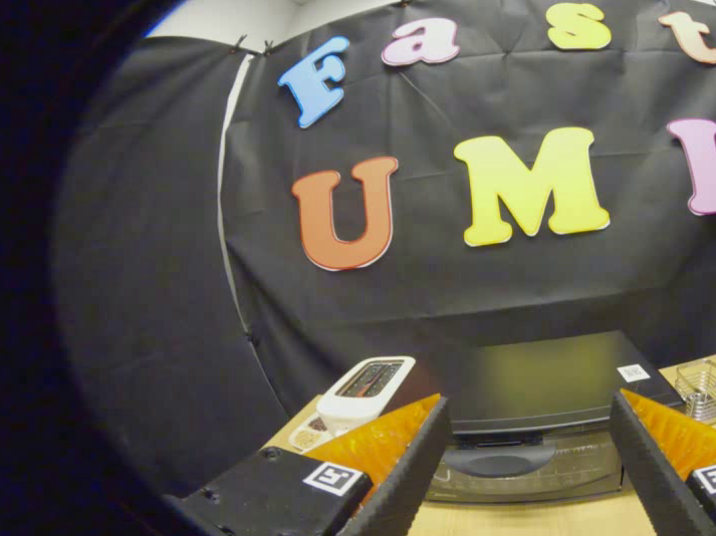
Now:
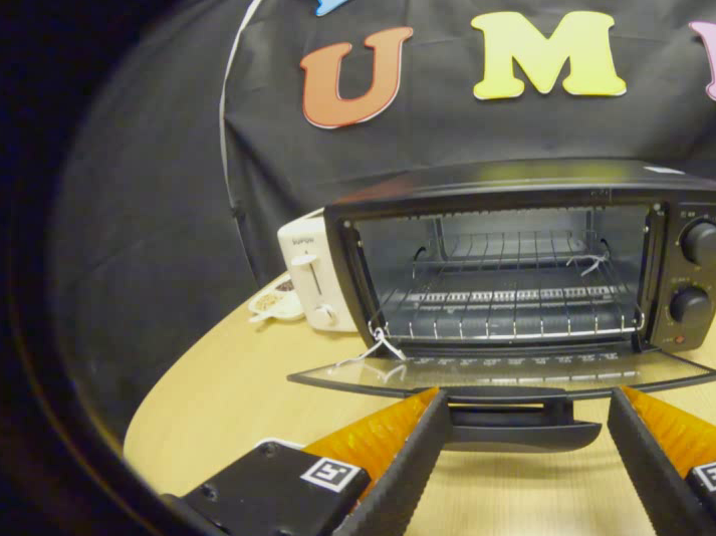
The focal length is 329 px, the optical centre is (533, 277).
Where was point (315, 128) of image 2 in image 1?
[318, 269]
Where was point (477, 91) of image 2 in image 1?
[467, 238]
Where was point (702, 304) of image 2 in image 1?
hidden
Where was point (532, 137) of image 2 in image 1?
[524, 283]
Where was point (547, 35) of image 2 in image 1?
[529, 165]
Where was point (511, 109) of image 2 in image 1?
[502, 254]
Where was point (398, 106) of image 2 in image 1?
[394, 252]
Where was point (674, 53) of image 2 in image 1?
[654, 166]
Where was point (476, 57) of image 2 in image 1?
[463, 196]
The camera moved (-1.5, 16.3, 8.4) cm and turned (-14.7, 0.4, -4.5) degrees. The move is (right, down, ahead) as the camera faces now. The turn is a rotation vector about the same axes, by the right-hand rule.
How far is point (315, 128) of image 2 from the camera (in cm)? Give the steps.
Match in image 1: (318, 269)
Lens distortion: too large to triangulate
Depth by eye ~ 58.2 cm
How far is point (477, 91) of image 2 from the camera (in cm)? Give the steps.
Match in image 1: (467, 238)
Lens distortion: too large to triangulate
Depth by eye ~ 59.9 cm
